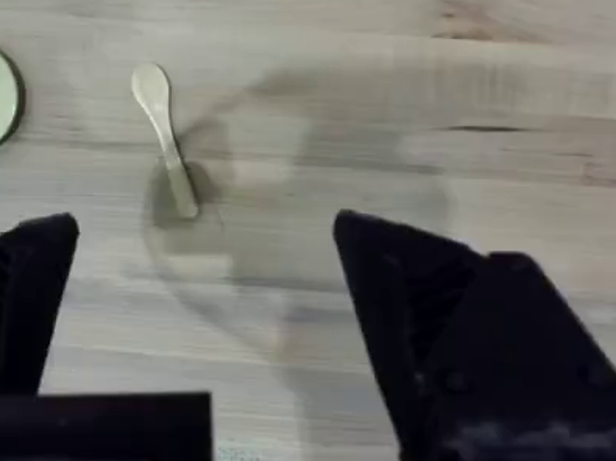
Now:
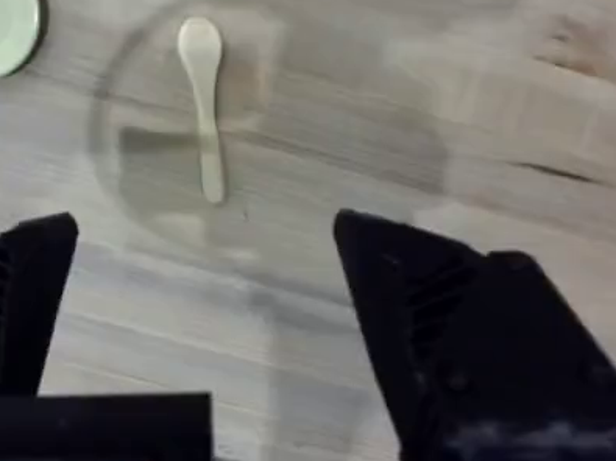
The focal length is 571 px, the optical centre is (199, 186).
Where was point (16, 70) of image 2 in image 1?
[5, 138]
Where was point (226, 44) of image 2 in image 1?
[171, 81]
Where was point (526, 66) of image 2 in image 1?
[427, 44]
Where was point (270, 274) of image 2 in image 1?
[256, 275]
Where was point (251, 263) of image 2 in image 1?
[237, 268]
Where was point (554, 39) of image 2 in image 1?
[444, 17]
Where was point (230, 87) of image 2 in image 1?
[182, 116]
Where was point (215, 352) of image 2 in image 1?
[224, 362]
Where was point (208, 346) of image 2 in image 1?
[216, 357]
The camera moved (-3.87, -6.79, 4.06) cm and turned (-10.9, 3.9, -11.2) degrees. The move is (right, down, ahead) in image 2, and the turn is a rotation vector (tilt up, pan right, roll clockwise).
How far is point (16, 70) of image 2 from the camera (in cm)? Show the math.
Match in image 1: (5, 138)
Lens distortion: small
Corrected for the turn = (5, 138) rotated by (10.9, -3.9, 11.2) degrees = (-23, -21)
Shift in y = -21 - 70 = -91 px
Pixels from centre = -21 - 186 = -207 px
Depth = (focal length * move down - pixels from centre * move ahead) / shift = (571 * (-6.79) - (-207) * 4.06) / (-91) = (-3877.09 - (-840.42)) / (-91) = -3036.67 / (-91) = 33.4 cm
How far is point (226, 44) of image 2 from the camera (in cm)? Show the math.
Match in image 1: (171, 81)
Lens distortion: small
Corrected for the turn = (171, 81) rotated by (10.9, -3.9, 11.2) degrees = (163, -45)
Shift in y = -45 - 44 = -89 px
Pixels from centre = -45 - 186 = -231 px
Depth = (focal length * move down - pixels from centre * move ahead) / shift = (571 * (-6.79) - (-231) * 4.06) / (-89) = (-3877.09 - (-937.86)) / (-89) = -2939.23 / (-89) = 33.0 cm
